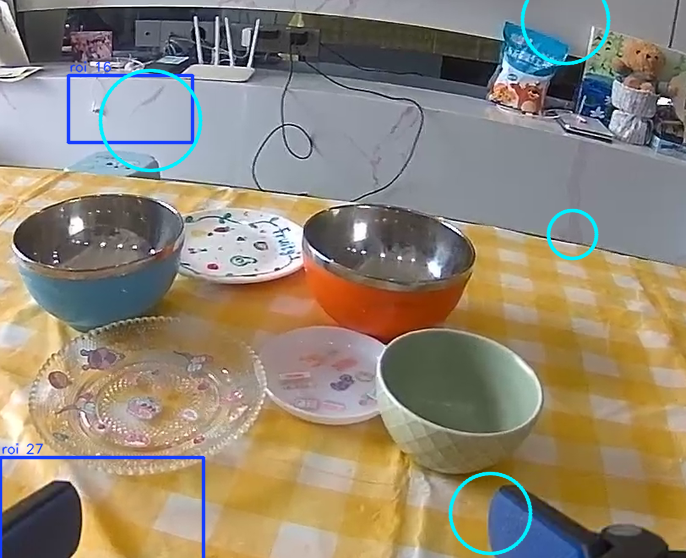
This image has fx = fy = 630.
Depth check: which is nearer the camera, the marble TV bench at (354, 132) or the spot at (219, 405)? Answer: spot at (219, 405)
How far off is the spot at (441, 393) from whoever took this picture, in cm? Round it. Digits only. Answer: 39
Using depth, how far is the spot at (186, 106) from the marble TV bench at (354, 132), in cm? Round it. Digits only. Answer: 45
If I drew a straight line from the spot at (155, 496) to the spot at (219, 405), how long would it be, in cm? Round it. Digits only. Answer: 8
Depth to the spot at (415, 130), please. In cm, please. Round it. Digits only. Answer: 157
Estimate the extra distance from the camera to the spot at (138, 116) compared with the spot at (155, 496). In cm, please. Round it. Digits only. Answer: 132
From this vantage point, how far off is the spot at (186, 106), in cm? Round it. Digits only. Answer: 161
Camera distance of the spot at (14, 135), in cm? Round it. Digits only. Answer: 170
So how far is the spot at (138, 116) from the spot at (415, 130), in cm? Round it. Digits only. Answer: 75
